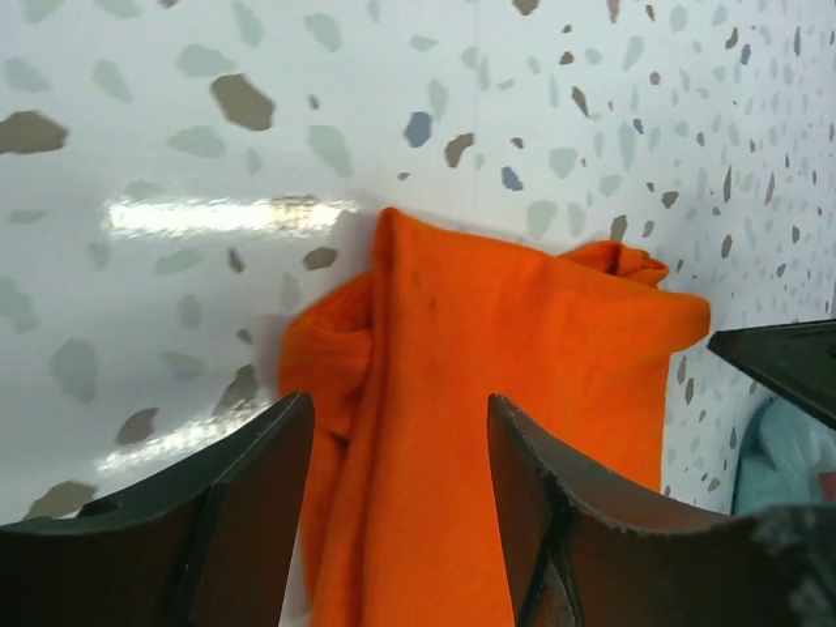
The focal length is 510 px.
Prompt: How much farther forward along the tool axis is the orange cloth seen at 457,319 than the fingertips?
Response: 0.056 meters

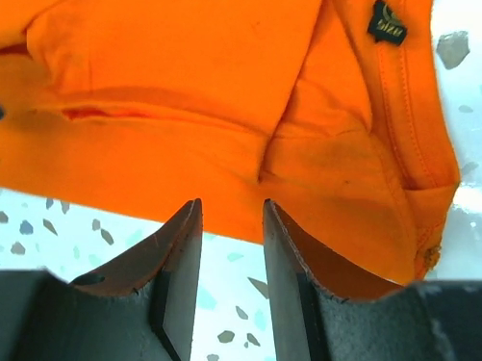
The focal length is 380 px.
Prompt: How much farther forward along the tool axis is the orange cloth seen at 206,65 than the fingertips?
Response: 0.086 meters

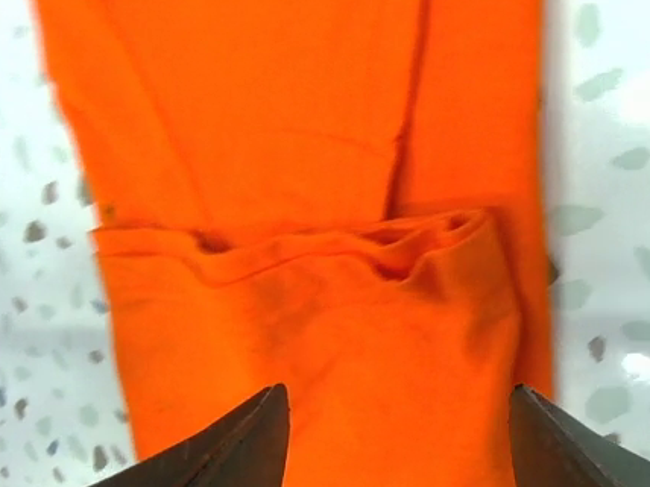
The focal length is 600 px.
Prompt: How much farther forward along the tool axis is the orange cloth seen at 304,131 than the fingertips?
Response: 0.104 meters

